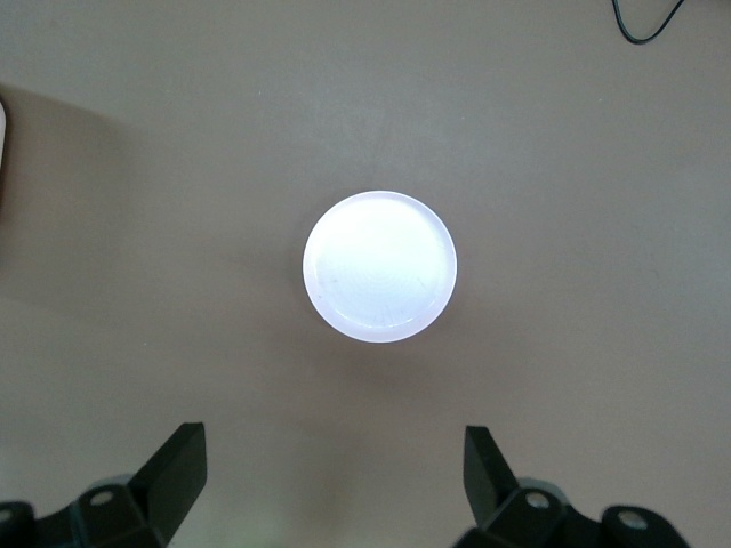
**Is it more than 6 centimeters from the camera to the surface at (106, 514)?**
yes

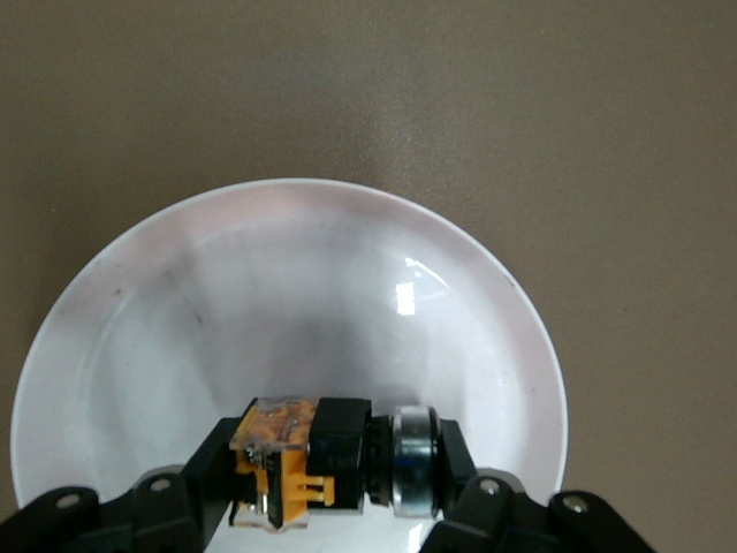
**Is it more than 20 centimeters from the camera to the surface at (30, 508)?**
no

